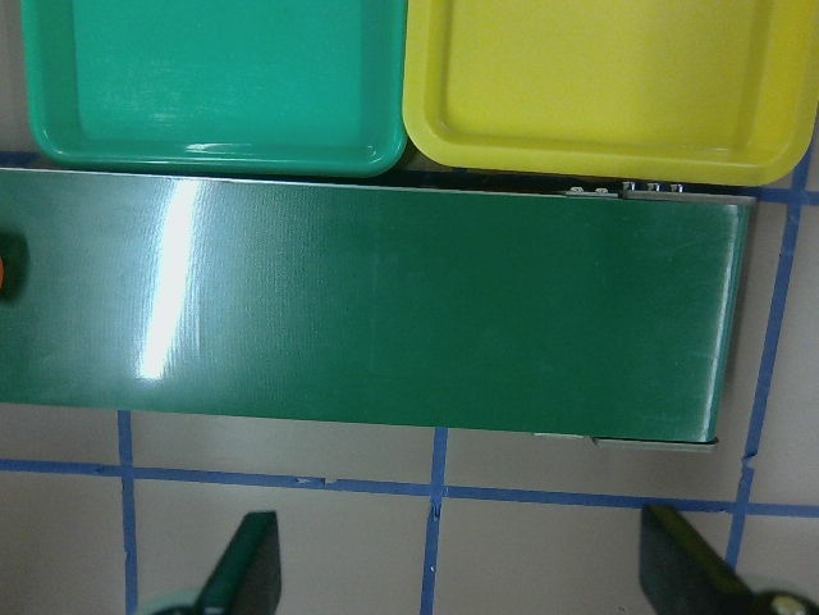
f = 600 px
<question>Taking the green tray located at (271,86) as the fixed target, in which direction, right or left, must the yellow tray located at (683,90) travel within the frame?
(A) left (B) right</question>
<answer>(A) left</answer>
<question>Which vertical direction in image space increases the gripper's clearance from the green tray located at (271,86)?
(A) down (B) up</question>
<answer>(A) down</answer>
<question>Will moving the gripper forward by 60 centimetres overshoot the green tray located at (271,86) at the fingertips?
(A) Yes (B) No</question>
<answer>(A) Yes</answer>
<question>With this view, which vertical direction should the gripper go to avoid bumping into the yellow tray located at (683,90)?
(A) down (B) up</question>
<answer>(A) down</answer>
